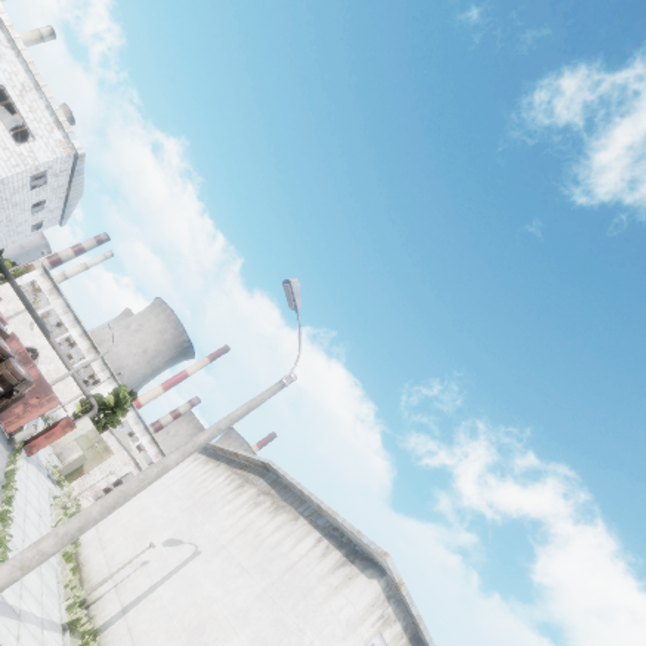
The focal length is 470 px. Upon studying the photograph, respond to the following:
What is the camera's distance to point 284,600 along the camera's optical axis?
12711 millimetres

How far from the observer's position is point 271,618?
1228 centimetres

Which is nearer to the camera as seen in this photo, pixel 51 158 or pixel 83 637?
pixel 83 637

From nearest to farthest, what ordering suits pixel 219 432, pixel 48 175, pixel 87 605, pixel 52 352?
pixel 219 432 < pixel 87 605 < pixel 48 175 < pixel 52 352

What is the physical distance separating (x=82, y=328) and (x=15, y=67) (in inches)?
1701

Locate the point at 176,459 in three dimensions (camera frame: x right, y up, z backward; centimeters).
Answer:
(-367, -340, -1114)

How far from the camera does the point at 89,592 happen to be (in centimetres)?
1547

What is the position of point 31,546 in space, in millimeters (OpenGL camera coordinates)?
(-6449, -4933, -9414)

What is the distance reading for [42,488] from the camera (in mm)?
23434

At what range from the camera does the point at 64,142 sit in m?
25.5

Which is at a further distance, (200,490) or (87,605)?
(200,490)

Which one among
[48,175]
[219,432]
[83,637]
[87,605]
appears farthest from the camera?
[48,175]

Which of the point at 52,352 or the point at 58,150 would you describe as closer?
the point at 58,150

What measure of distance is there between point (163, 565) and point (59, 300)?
177 ft

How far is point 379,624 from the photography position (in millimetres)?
12293

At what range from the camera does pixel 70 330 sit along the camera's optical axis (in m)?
60.8

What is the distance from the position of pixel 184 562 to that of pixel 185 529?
7.12ft

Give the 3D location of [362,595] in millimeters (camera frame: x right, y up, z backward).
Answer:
(1012, -7274, -12031)

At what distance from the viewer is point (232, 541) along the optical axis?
1633cm

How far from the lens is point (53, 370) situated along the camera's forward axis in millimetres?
59479

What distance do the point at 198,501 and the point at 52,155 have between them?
19.8 meters

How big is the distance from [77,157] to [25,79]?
166 inches

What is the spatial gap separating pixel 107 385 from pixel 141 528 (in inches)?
1901
